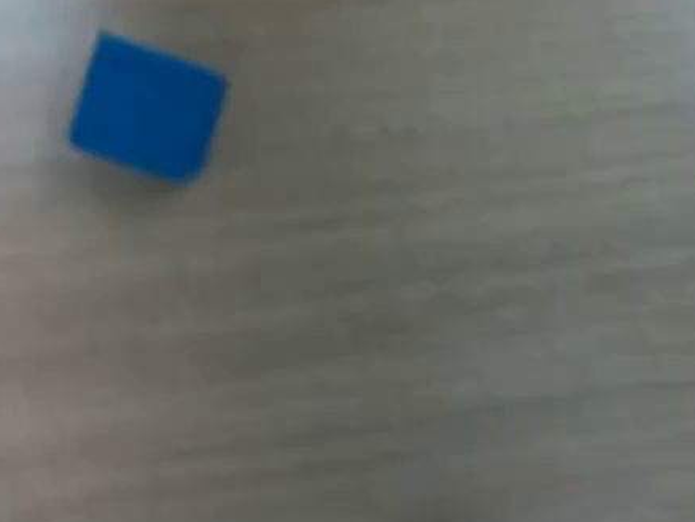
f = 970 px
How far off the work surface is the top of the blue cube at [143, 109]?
~2.7 cm

